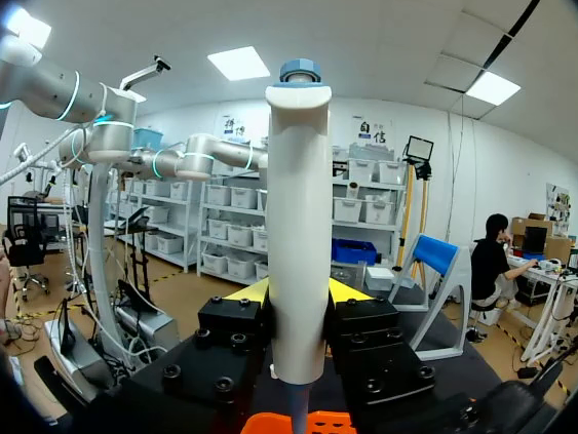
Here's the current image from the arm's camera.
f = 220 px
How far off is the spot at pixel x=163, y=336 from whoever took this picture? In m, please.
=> 0.946 metres
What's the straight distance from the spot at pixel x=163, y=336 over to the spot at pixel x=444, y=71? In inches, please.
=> 128.4 inches
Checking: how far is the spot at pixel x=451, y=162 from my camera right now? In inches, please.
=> 89.3 inches
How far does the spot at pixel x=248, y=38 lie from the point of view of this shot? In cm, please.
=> 156.3 centimetres
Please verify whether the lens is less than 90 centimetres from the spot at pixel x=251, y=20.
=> no
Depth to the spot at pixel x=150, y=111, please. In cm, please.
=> 342.6 centimetres
